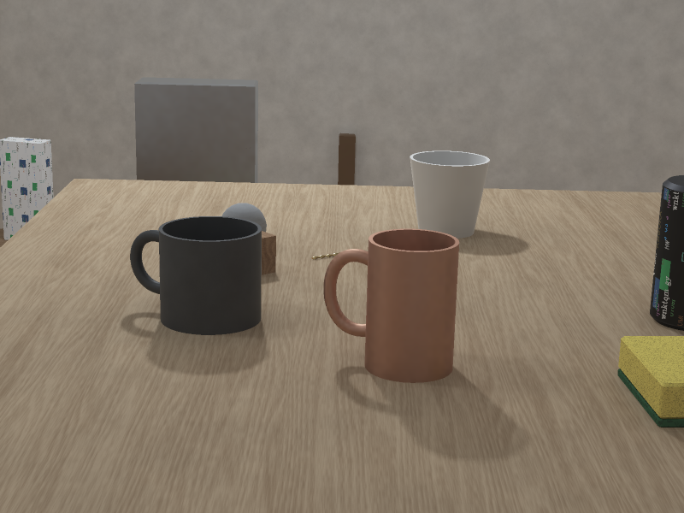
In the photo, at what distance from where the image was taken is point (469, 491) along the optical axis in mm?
696

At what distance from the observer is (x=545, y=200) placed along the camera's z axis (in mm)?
1451

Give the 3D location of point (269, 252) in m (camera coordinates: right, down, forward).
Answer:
(-0.068, -0.004, 1.113)

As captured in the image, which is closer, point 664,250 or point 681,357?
point 681,357

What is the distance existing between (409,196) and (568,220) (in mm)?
206

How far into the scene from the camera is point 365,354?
0.88 meters

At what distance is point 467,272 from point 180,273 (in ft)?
1.05

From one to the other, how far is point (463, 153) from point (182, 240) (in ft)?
1.53

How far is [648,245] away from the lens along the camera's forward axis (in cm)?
125.2

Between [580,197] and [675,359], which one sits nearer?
[675,359]

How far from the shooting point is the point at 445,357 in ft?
2.84

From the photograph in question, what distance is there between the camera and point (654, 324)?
100.1 cm

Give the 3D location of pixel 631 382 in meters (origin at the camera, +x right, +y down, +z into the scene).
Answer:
(0.210, 0.092, 0.853)

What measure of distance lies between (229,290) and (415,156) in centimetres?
40.7

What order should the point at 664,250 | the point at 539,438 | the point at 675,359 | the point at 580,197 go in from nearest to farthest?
the point at 539,438 < the point at 675,359 < the point at 664,250 < the point at 580,197

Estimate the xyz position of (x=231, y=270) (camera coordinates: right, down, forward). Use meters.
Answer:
(-0.088, 0.011, 0.938)

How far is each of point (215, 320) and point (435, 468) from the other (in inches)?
11.16

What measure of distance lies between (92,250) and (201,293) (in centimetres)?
28.1

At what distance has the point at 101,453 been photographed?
0.73 metres

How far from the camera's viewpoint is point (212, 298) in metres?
0.94

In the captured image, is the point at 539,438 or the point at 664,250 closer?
the point at 539,438

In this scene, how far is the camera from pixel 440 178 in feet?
4.05

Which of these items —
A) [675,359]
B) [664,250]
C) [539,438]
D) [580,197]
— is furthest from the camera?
[580,197]
